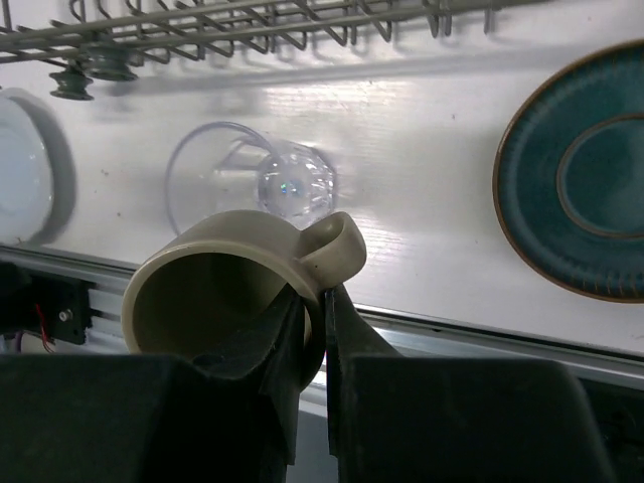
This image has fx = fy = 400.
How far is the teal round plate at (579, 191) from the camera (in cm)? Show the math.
True size ≈ 12.6 cm
Edge pixels: (568, 66), (568, 288)
Size in pixels = 288 − 66 = 222 px
Depth = focal length × true size / size in pixels = 400 × 12.6 / 222 = 22.7 cm
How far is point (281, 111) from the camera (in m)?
0.292
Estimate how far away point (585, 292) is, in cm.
23.1
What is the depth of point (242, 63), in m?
0.296
